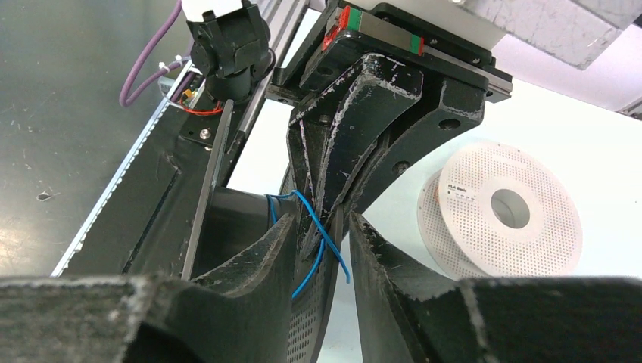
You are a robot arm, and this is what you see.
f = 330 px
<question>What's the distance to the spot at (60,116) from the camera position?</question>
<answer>43.6 cm</answer>
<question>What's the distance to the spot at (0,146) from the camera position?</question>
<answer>40.4 cm</answer>
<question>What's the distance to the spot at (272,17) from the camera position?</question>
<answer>58.8 cm</answer>
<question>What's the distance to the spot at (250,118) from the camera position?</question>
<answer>48.6 cm</answer>
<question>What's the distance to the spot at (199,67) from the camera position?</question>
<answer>40.6 cm</answer>
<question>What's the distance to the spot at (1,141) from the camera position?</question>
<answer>40.7 cm</answer>
